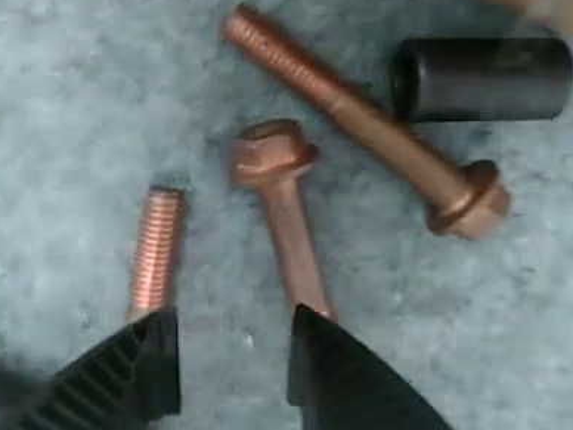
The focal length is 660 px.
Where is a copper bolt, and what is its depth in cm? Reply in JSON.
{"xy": [273, 154], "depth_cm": 14.0}
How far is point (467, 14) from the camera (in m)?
0.152
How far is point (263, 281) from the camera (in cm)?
16.4
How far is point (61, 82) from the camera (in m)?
0.148
